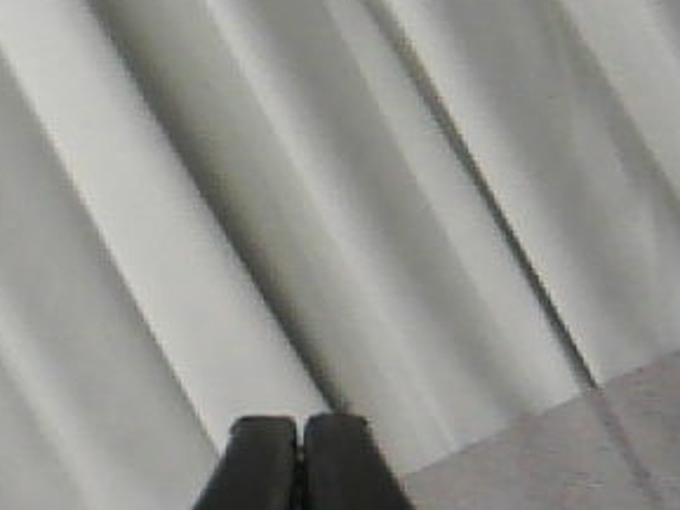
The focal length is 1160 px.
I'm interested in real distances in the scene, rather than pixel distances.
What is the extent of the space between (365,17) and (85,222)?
26.2 cm

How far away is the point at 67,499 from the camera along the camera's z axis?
0.900 metres

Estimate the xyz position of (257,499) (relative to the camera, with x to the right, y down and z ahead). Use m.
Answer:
(-0.007, 0.020, 0.096)

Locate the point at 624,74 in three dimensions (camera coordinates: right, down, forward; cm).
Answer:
(20.8, -13.3, 85.1)

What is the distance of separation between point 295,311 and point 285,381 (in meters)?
0.054

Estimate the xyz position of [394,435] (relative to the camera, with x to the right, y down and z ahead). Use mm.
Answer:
(41, 138, 895)

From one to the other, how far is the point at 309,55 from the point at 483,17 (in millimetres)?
131

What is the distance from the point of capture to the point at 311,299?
2.872ft

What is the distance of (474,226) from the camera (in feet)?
2.826

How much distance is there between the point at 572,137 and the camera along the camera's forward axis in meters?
0.846

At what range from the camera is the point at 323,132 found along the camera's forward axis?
2.805 feet

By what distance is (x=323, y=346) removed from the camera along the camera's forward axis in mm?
878

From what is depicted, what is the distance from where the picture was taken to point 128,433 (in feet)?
2.916

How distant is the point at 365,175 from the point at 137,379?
0.767 ft

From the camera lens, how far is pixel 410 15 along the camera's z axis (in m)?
0.847

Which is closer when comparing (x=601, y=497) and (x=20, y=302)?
(x=601, y=497)

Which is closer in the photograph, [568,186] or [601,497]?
[601,497]

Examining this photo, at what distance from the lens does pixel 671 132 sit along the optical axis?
84.5cm

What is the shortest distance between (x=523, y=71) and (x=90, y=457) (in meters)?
0.438

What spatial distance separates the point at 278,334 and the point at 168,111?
0.622ft

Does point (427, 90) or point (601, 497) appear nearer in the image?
point (601, 497)
